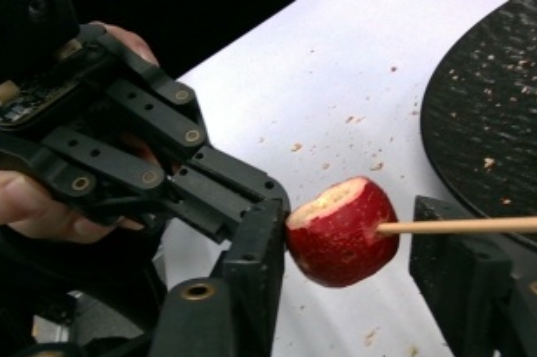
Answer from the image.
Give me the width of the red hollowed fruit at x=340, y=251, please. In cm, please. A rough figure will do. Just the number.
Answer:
3
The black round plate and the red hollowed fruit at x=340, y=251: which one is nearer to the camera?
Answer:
red hollowed fruit
